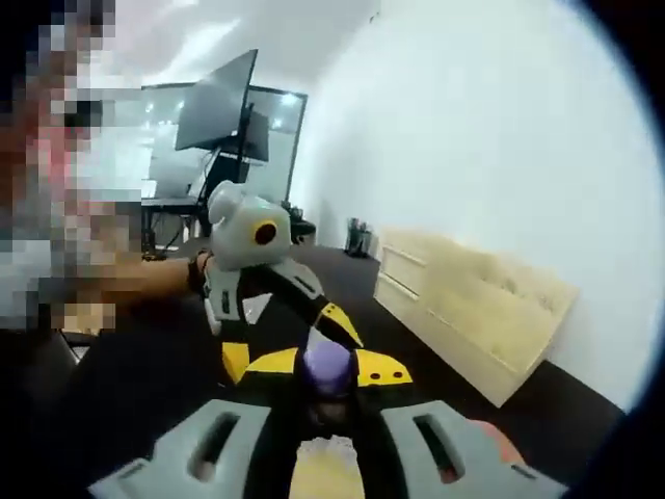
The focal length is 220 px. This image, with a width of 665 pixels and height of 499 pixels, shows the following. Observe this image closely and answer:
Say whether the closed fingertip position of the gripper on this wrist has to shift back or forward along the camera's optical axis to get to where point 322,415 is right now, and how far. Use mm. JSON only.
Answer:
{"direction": "back", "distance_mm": 44}

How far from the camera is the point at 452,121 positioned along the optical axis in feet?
1.58

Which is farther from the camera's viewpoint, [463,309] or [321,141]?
[321,141]

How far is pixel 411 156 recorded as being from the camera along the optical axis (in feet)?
2.17

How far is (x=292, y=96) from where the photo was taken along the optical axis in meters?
2.29

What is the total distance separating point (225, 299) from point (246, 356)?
5.6 cm

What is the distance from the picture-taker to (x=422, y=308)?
1.036 ft

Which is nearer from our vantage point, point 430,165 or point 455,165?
point 455,165

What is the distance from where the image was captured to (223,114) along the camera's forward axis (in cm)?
62.4

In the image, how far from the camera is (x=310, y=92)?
2261mm

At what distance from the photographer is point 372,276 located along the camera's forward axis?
0.61 metres

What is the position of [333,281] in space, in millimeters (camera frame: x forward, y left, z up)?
(522, -9, -77)

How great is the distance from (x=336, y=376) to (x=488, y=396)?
229mm

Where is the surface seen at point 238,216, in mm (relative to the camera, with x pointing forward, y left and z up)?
(184, 81, 29)

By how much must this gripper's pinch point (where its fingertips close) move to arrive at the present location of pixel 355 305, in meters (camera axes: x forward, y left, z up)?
(0.283, -0.039, -0.052)

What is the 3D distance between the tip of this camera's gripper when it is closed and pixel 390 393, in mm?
64

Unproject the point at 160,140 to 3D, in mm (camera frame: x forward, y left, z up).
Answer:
(1973, 2194, 1404)

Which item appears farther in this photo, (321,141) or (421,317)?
(321,141)

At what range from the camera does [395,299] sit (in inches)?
15.25

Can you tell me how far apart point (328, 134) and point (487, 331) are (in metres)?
1.56

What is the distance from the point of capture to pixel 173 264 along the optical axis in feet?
0.82

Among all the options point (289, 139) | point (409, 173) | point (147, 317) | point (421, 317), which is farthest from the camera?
point (289, 139)

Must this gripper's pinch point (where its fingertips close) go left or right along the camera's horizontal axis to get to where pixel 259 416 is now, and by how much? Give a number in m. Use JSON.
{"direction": "left", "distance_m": 0.032}

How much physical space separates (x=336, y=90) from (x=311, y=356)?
1826 mm

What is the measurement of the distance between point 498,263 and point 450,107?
464 millimetres

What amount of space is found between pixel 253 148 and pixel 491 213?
1322 mm

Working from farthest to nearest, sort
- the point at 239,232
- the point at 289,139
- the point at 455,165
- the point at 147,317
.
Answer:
the point at 289,139 > the point at 455,165 > the point at 147,317 > the point at 239,232
